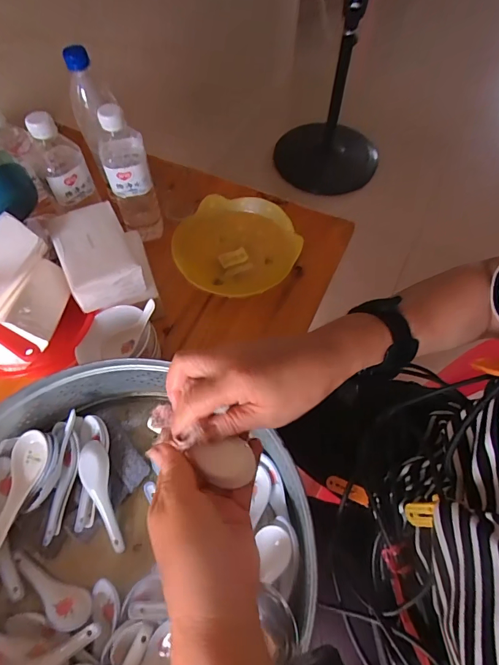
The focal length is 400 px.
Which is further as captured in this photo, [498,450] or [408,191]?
[408,191]

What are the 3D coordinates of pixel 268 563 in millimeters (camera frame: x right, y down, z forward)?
(20, 243, 421)

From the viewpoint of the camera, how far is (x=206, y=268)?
60.6 centimetres

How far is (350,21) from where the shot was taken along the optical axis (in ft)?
3.74

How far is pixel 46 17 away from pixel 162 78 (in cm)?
33.4

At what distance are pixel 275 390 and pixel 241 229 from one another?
0.40 m

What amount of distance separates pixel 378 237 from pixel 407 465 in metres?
1.51

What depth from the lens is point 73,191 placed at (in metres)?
0.55

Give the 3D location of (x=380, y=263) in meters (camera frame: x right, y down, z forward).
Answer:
(0.597, -0.314, 1.823)

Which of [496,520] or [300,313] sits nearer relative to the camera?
[496,520]

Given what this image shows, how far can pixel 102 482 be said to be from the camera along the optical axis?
1.503ft

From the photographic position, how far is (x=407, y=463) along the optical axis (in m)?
0.47

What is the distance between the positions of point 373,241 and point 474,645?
1702 millimetres

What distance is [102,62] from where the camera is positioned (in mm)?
872

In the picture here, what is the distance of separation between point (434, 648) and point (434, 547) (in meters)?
0.10

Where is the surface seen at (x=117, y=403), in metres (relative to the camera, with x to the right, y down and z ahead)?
(-0.177, 0.095, 0.535)

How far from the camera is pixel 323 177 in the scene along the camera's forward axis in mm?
1682

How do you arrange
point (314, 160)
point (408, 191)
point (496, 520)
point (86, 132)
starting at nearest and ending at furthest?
point (496, 520)
point (86, 132)
point (314, 160)
point (408, 191)

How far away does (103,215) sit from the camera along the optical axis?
555 mm

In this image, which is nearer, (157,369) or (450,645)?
(450,645)

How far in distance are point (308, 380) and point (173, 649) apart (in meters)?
0.19

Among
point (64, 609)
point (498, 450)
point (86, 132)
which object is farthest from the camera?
point (86, 132)

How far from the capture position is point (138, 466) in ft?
1.59
